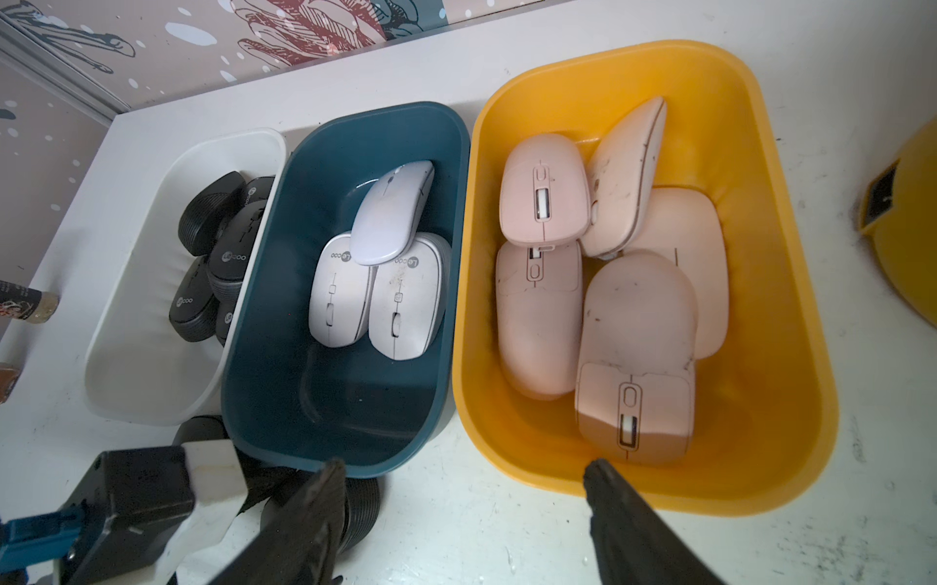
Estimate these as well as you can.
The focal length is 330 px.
With x increasing rightward, is the step dx from the image centre to the black mouse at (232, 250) positive?
no

In the camera view, is neither 'the gripper is left of the black mouse' nor 'the black mouse is right of the gripper' false?
no

